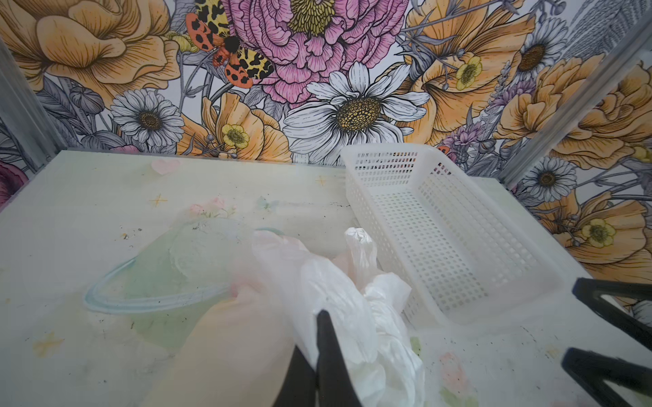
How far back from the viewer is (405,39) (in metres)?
0.448

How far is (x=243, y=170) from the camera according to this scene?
520 millimetres

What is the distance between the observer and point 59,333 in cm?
26.7

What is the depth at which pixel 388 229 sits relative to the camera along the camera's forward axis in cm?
33.5

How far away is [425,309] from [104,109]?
2.117 feet

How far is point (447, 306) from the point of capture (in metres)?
0.383

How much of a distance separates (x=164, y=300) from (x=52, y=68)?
16.90 inches

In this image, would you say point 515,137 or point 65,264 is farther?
point 515,137

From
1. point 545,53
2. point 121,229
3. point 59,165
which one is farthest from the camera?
point 545,53

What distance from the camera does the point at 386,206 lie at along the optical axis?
1.701 ft

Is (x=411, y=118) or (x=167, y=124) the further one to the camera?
(x=411, y=118)

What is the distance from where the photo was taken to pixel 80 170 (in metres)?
0.428

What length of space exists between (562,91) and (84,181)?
1.078m

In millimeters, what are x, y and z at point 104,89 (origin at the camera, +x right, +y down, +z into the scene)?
(-399, -186, 428)

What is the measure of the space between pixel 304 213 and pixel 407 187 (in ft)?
0.917

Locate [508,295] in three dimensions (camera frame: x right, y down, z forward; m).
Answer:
(0.332, 0.162, 0.397)

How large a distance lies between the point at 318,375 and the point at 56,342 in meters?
0.374

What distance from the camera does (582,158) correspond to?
59.1cm

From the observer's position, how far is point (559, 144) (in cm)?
63.7

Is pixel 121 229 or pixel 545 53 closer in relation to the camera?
pixel 121 229

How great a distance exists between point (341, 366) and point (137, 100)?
1.875 feet

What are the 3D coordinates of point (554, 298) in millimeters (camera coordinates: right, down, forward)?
(325, 132, 314)

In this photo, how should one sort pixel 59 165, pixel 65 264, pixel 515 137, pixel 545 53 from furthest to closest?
pixel 515 137
pixel 545 53
pixel 59 165
pixel 65 264
